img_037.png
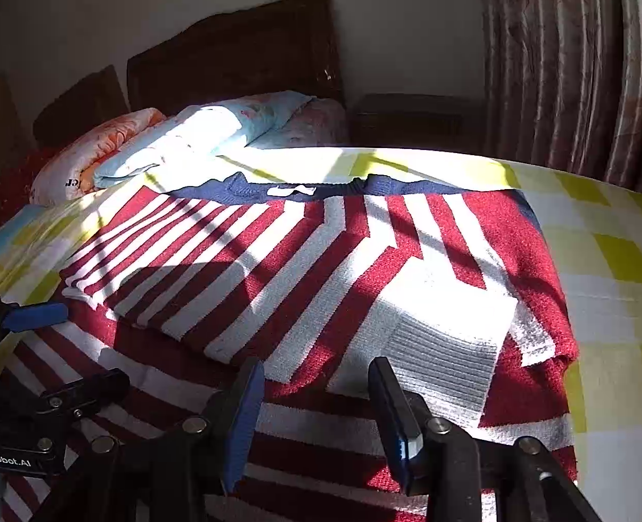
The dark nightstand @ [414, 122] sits 1195 mm from the camera.
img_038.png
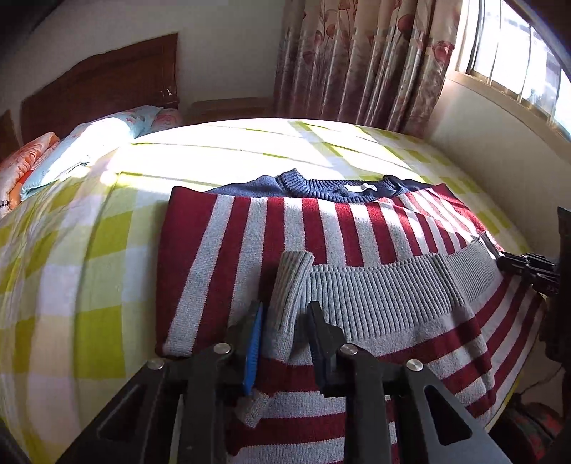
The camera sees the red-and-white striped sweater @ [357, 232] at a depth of 177 mm.
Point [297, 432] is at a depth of 85 mm.
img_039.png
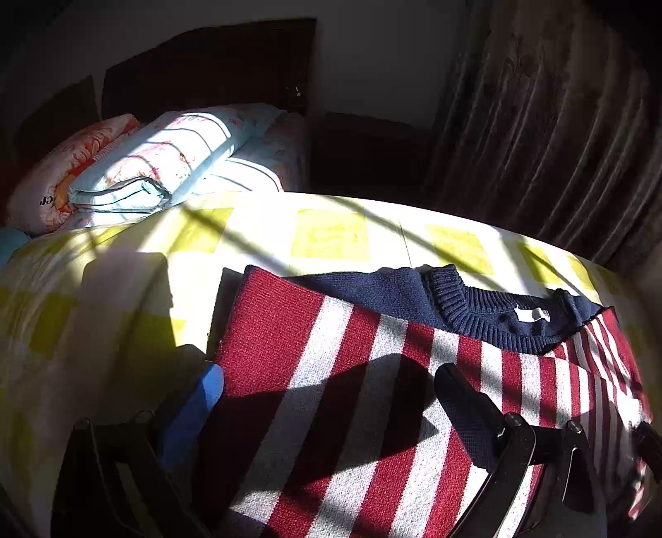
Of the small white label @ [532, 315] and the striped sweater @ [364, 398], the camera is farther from the small white label.
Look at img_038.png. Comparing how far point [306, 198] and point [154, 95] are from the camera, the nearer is point [306, 198].
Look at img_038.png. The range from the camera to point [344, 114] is 779 mm.
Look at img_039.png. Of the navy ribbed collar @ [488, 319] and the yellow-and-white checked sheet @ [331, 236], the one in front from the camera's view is the navy ribbed collar.
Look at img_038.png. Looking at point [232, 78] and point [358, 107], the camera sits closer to point [358, 107].
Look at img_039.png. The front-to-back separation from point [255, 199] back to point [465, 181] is 721 mm.
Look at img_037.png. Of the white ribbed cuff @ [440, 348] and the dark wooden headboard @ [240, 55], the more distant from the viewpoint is the dark wooden headboard.
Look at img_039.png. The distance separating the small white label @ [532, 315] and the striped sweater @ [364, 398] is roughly 146 mm.
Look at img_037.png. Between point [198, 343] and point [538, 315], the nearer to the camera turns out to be point [538, 315].
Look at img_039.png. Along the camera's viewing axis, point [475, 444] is 64 mm out.
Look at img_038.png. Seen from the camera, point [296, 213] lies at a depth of 185 mm.
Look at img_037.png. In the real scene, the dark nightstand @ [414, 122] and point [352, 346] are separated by 1286 mm, point to point.
